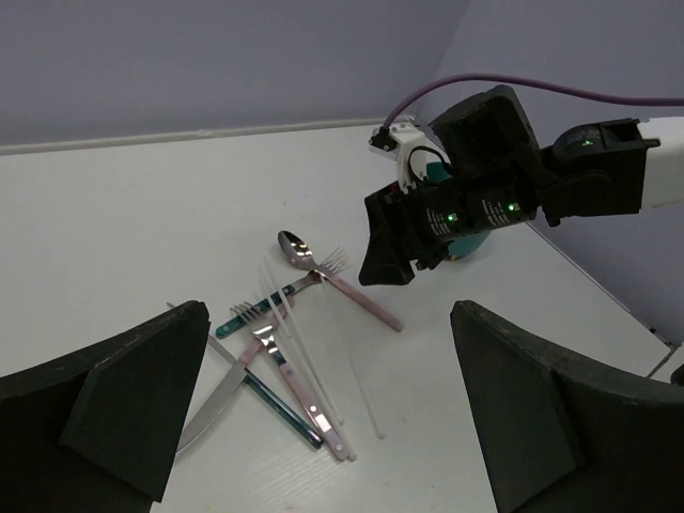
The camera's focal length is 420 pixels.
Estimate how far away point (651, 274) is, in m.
0.728
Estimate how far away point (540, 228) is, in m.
0.873
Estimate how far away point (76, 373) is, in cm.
8.2
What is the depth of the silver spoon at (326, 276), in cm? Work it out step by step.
Actual size ≈ 17.3 cm
Edges: (278, 237), (377, 318)
Size in the image = sqrt((377 - 278)^2 + (318 - 237)^2) = 128 px
Distance from the camera = focal length * actual size / size in the image = 420 * 17.3 / 128 = 56.8 cm
